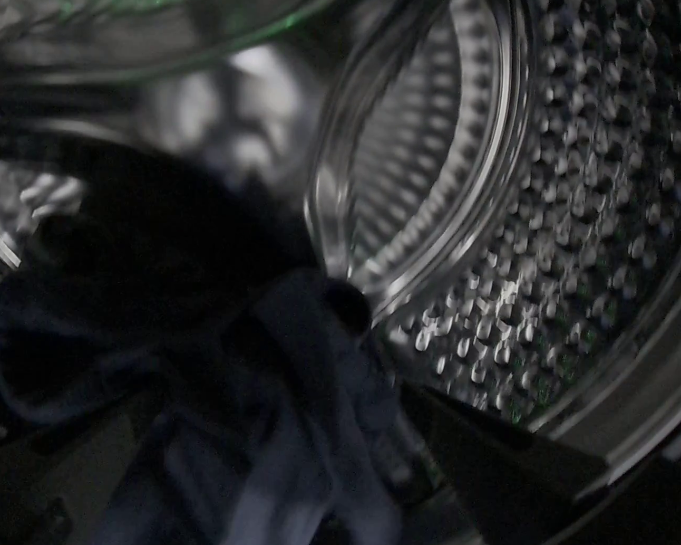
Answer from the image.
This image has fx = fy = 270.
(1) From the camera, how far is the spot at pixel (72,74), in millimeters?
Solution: 76 mm.
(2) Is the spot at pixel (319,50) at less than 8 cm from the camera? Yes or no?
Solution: No.
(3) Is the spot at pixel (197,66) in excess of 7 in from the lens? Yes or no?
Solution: No.
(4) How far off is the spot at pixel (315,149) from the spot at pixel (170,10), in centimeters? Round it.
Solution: 11 cm.
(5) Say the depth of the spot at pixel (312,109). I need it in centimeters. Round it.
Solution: 14 cm.
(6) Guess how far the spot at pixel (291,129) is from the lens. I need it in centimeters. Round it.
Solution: 14 cm.
